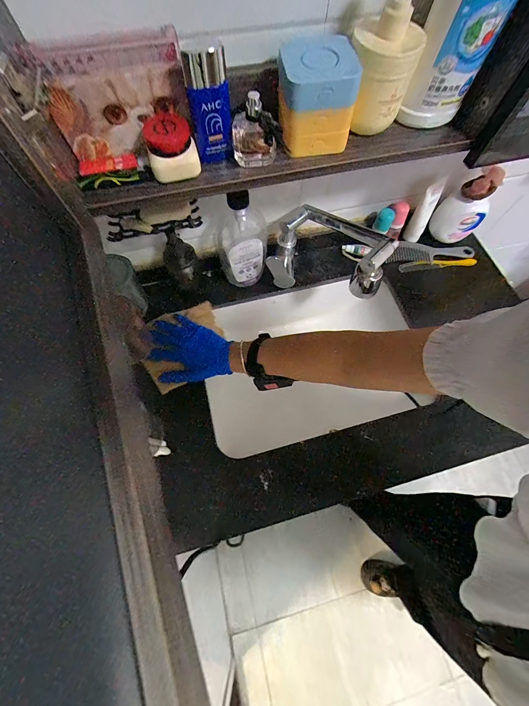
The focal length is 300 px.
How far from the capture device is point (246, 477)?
52.5 centimetres

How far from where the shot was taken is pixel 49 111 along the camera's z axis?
0.292 m

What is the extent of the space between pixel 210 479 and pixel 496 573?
41.0cm

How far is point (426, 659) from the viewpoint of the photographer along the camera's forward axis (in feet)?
3.512

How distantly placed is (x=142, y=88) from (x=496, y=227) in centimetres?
107.4

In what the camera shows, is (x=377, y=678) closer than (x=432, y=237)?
No

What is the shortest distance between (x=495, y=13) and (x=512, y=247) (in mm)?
965

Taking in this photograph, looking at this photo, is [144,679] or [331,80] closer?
[144,679]

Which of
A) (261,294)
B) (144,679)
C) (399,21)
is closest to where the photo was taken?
(144,679)

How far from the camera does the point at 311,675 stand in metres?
1.071

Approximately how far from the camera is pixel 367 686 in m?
1.065

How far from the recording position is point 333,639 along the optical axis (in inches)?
43.27

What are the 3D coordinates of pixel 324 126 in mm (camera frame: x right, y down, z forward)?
(70, -265, 332)

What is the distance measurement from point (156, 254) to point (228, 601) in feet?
3.887

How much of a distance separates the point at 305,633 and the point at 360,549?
1.072ft

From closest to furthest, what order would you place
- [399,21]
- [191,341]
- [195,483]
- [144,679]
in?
1. [144,679]
2. [399,21]
3. [195,483]
4. [191,341]

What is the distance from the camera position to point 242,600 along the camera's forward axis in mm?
1114

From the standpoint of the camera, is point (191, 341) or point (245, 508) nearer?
point (245, 508)

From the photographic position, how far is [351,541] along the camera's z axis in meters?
1.196

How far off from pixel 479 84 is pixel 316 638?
1514mm

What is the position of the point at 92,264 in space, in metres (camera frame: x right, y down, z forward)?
(-0.214, -0.112, 0.368)

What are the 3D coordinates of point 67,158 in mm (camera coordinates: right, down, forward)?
(-218, -215, 319)

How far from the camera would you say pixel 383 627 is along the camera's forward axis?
43.41 inches
